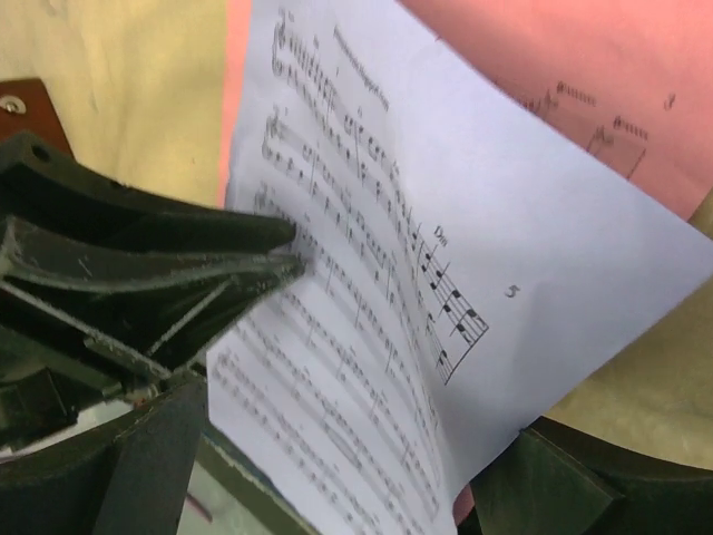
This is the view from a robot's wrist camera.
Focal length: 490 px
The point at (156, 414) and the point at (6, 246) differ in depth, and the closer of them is the point at (156, 414).
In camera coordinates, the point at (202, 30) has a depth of 0.247 m.
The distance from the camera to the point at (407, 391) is 0.213 m.
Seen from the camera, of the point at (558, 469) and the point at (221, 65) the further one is the point at (221, 65).
